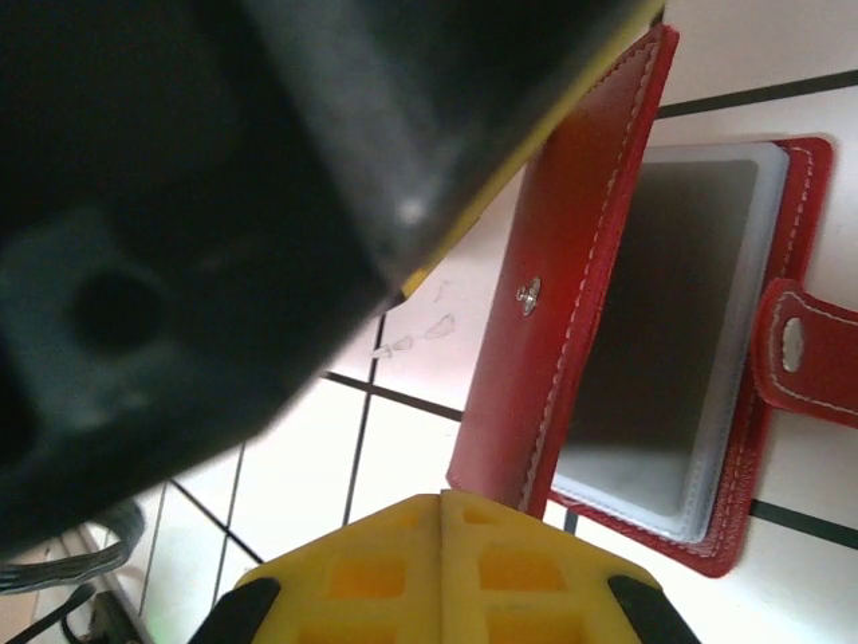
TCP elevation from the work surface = 7 centimetres
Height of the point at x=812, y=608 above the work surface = 0 centimetres
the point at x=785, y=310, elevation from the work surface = 3 centimetres
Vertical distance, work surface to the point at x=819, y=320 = 2 centimetres
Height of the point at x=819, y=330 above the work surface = 2 centimetres
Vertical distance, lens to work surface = 14 centimetres
